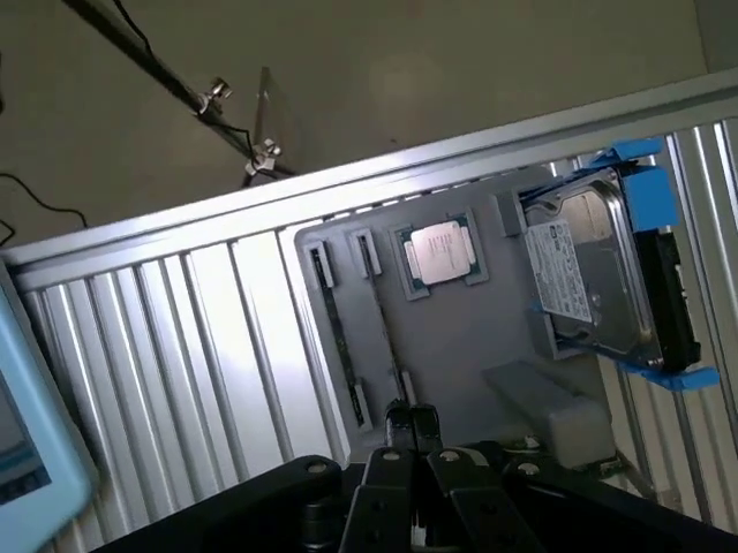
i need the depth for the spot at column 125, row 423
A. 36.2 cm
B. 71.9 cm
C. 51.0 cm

A

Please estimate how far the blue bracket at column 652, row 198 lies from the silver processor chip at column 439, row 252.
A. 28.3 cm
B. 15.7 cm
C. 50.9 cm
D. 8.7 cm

B

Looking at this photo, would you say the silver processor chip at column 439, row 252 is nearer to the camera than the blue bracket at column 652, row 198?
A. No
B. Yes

A

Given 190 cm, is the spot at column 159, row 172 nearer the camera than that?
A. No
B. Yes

B

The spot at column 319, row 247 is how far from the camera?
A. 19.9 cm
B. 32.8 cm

B

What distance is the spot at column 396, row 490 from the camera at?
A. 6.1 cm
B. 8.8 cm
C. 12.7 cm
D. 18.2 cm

B

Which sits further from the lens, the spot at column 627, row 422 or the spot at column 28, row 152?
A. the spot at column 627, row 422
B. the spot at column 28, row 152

B

